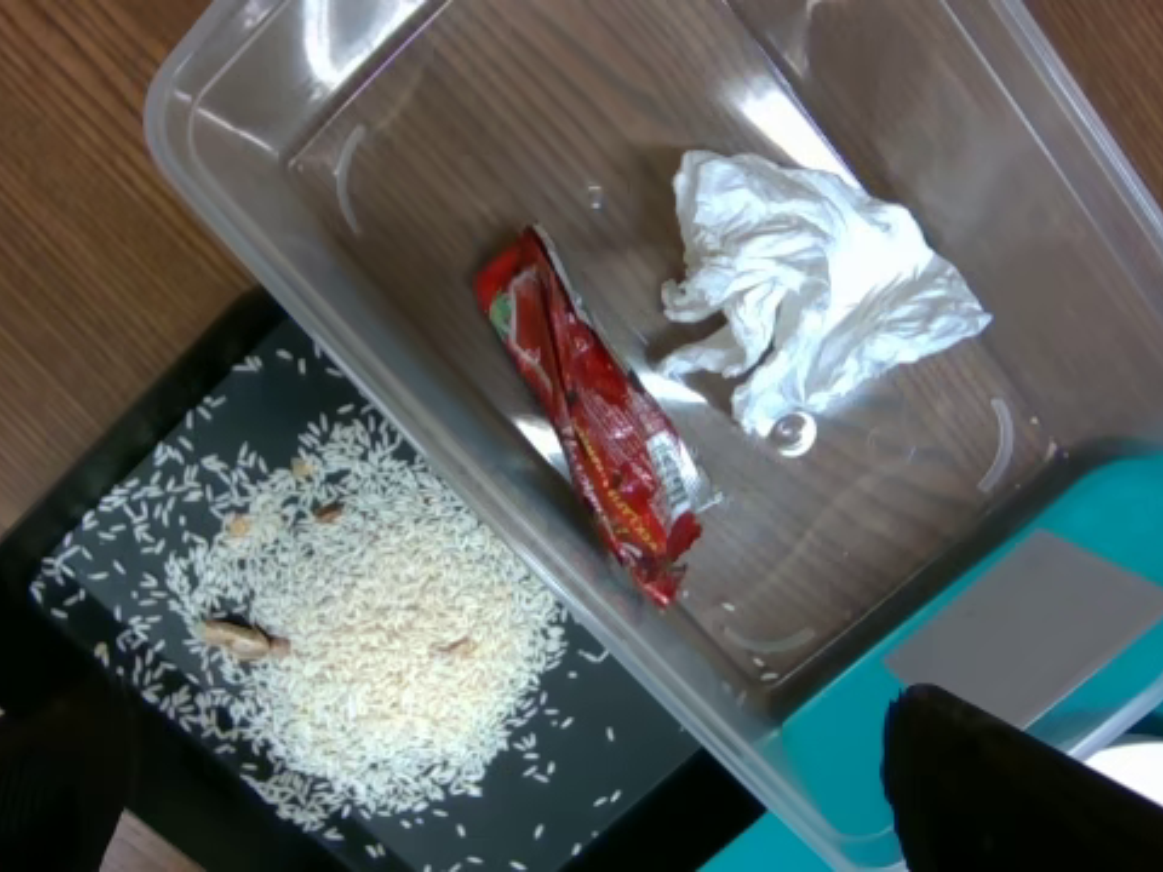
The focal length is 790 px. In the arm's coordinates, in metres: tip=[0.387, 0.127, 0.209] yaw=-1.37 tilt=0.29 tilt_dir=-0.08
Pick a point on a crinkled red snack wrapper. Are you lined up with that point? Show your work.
Crinkled red snack wrapper: at (638, 480)
Going straight down, the gripper lands at: (475, 479)
Error right in the picture ≈ 0.062 m
Error up in the picture ≈ -0.018 m
Picture right, in the arm's axes = (cos(yaw), sin(yaw)) = (cos(-1.37), sin(-1.37)) = (0.199, -0.980)
Picture up, in the arm's axes = (-sin(yaw), cos(yaw)) = (0.980, 0.199)
Move = error right * picture right + error up * picture up = 0.062 * (0.199, -0.980) + (-0.018) * (0.980, 0.199) = (-0.005, -0.064) m
New position = tip + move = (0.387, 0.127) + (-0.005, -0.064) = (0.382, 0.063) m
Length of the move = sqrt((-0.005)^2 + (-0.064)^2) = 0.064 m
Lined up (within 0.02 m)? 0.064 >= 0.02, so no
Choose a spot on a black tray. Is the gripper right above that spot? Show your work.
Black tray: at (18, 643)
Going straight down, the gripper lands at: (475, 479)
Error right in the picture ≈ -0.172 m
Error up in the picture ≈ -0.081 m
Picture right, in the arm's axes = (cos(yaw), sin(yaw)) = (cos(-1.37), sin(-1.37)) = (0.199, -0.980)
Picture up, in the arm's axes = (-sin(yaw), cos(yaw)) = (0.980, 0.199)
Move = error right * picture right + error up * picture up = -0.172 * (0.199, -0.980) + (-0.081) * (0.980, 0.199) = (-0.114, 0.152) m
New position = tip + move = (0.387, 0.127) + (-0.114, 0.152) = (0.273, 0.279) m
Length of the move = sqrt((-0.114)^2 + 0.152^2) = 0.190 m
Lined up (within 0.02 m)? 0.190 >= 0.02, so no
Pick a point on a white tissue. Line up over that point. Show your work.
White tissue: at (827, 279)
Going straight down, the gripper lands at: (475, 479)
Error right in the picture ≈ 0.111 m
Error up in the picture ≈ 0.056 m
Picture right, in the arm's axes = (cos(yaw), sin(yaw)) = (cos(-1.37), sin(-1.37)) = (0.199, -0.980)
Picture up, in the arm's axes = (-sin(yaw), cos(yaw)) = (0.980, 0.199)
Move = error right * picture right + error up * picture up = 0.111 * (0.199, -0.980) + 0.056 * (0.980, 0.199) = (0.077, -0.098) m
New position = tip + move = (0.387, 0.127) + (0.077, -0.098) = (0.464, 0.029) m
Length of the move = sqrt(0.077^2 + (-0.098)^2) = 0.125 m
Lined up to begin with (within 0.02 m)? 0.125 >= 0.02, so no
